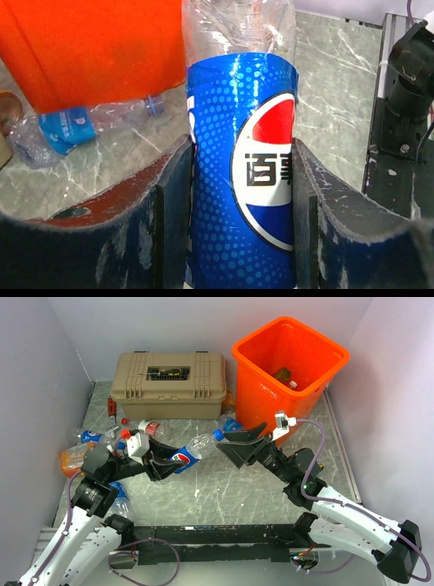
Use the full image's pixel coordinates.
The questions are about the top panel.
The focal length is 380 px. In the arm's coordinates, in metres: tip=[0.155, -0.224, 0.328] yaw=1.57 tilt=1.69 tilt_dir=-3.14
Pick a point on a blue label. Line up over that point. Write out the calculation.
Blue label: at (78, 129)
Spot straight below the gripper: (244, 144)
Offset right in the image ≈ -0.221 m
Offset up in the image ≈ 0.229 m
Image right, in the arm's axes = (cos(yaw), sin(yaw)) = (cos(1.57), sin(1.57)) = (0.001, 1.000)
Image up, in the arm's axes = (-sin(yaw), cos(yaw)) = (-1.000, 0.001)
Move = offset right × image right + offset up × image up = -0.221 × (0.001, 1.000) + 0.229 × (-1.000, 0.001) = (-0.229, -0.221) m
Target = tip + move = (0.155, -0.224) + (-0.229, -0.221) = (-0.074, -0.445) m
Length of the move = √((-0.229)² + (-0.221)²) = 0.318 m
Lined up before the move (within 0.02 m)? 0.318 ≥ 0.02, so no
